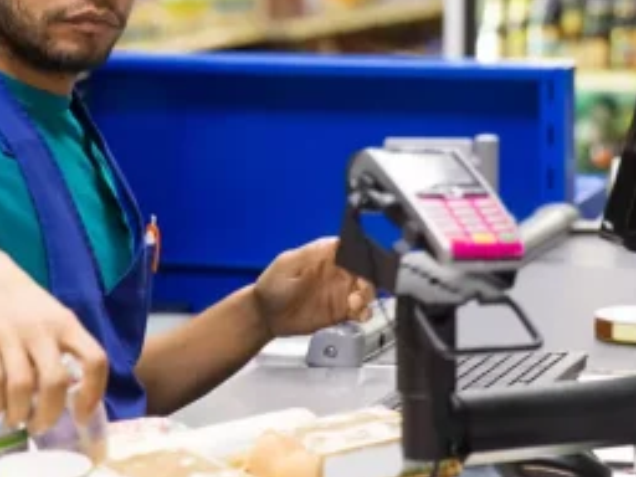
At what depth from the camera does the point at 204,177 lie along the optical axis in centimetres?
474

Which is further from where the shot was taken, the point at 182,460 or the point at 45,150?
the point at 45,150

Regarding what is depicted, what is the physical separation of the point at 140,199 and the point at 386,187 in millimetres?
3076

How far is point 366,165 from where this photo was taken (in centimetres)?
172

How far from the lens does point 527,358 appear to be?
8.64ft

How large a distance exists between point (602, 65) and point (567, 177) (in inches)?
137

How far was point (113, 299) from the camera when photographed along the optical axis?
240 centimetres

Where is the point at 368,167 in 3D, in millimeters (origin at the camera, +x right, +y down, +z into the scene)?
(42, -58, 1715)

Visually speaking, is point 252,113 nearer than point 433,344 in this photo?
No

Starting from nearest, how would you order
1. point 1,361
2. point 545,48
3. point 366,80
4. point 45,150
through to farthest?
point 1,361
point 45,150
point 366,80
point 545,48

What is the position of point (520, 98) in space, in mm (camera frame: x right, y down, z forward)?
(441, -306, 4560)

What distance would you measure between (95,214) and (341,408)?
0.37 metres

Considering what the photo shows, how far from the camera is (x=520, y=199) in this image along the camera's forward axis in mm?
4575

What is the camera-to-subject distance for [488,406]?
5.86 ft

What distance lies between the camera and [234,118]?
4.72 metres

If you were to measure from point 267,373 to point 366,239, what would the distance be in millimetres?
959

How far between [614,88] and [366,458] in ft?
20.4

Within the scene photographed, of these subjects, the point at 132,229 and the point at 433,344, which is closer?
the point at 433,344

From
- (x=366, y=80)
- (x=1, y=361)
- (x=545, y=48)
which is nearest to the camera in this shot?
(x=1, y=361)

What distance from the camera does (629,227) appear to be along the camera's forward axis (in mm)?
2140

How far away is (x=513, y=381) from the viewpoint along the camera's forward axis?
2445 millimetres

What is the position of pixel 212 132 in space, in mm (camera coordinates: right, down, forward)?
(-240, -240, 4731)

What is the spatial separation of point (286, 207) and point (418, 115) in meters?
0.36
